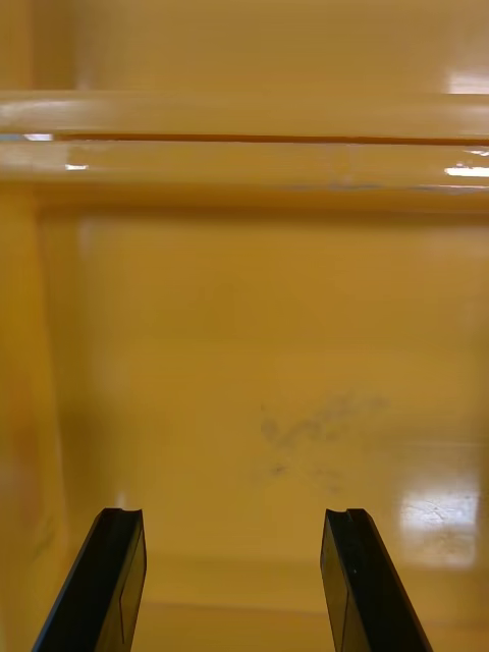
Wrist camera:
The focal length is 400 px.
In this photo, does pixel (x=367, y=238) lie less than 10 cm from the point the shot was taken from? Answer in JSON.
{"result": false}
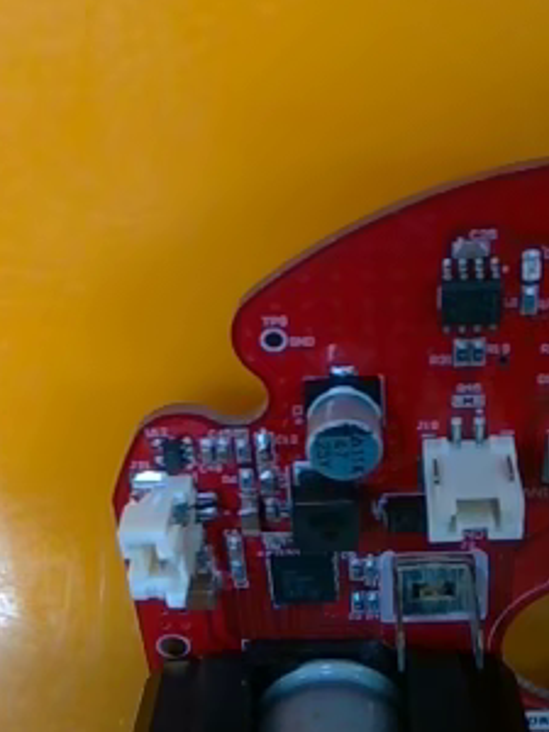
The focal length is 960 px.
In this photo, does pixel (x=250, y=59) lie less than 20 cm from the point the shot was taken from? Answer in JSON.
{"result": true}
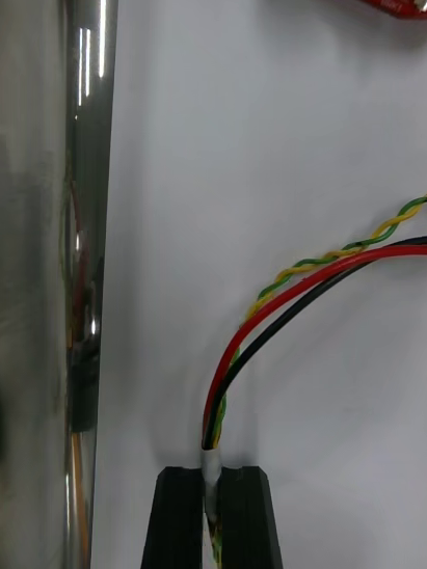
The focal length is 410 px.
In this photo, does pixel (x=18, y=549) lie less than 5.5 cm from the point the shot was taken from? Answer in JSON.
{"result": false}
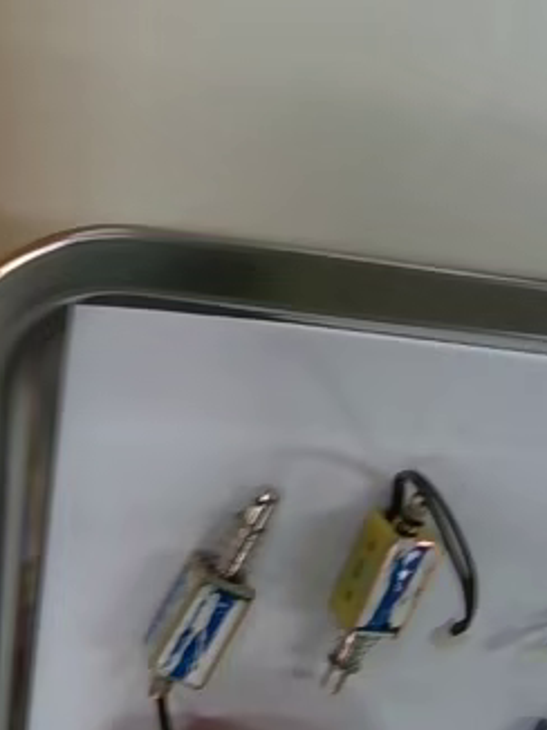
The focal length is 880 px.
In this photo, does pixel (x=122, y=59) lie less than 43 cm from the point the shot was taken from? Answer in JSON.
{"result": true}
